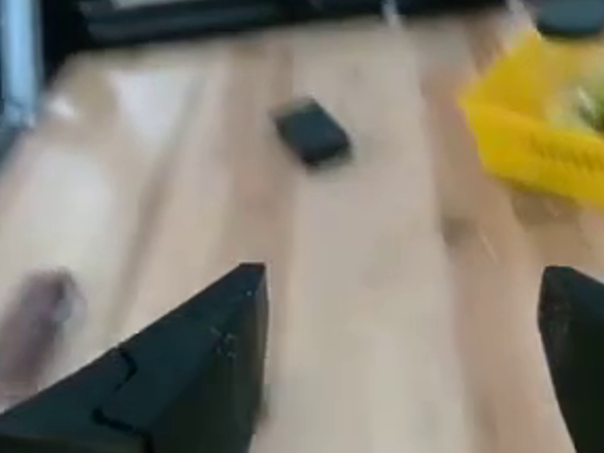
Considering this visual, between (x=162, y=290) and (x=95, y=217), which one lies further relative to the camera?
(x=95, y=217)

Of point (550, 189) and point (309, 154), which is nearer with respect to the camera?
point (550, 189)

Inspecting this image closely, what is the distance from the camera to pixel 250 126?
0.509 meters

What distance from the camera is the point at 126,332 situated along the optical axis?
14.94 inches

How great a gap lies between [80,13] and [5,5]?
72 mm

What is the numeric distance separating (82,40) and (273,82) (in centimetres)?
21.7

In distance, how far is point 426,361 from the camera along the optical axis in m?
0.329

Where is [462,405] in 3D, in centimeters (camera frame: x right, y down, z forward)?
(7.2, 8.0, 30.8)

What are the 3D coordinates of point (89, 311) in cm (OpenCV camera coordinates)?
(-12.0, 4.7, 39.6)

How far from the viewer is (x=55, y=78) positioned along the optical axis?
0.630 metres

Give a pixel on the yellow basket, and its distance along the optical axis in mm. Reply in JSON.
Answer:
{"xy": [590, 112], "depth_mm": 396}

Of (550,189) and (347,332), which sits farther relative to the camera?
(550,189)

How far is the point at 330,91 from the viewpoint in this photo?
20.80 inches

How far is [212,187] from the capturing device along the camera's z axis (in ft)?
1.512

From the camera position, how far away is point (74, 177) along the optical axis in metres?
0.501

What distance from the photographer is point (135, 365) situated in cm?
7.3

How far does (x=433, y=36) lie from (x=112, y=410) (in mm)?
550

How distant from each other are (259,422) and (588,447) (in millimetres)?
246
